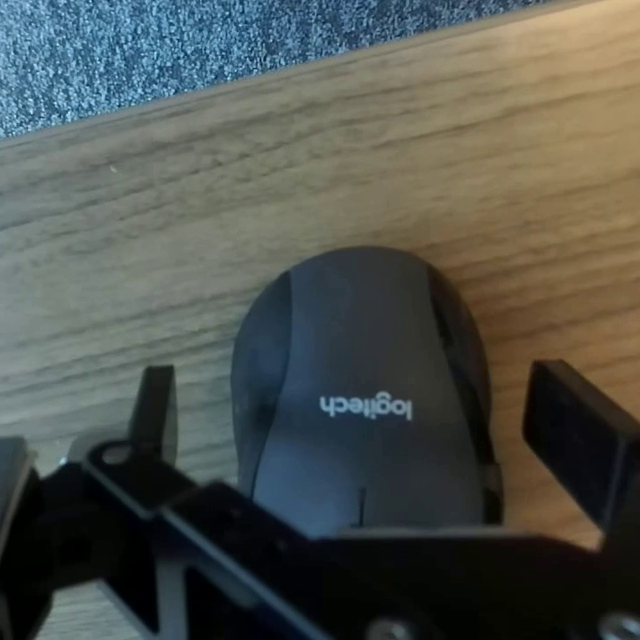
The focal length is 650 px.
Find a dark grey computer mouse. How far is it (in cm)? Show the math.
Position in the image: (357, 379)
Edges: (233, 399), (488, 380)
Span in pixels = √((488 - 233)² + (399 - 380)²) = 256 px
Actual span ≈ 6.3 cm
Distance from the camera = focal length × actual span / span in pixels = 650 × 6.3 / 256 = 16.0 cm
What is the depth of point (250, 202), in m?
0.17
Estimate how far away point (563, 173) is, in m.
0.16
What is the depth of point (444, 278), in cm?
16.7
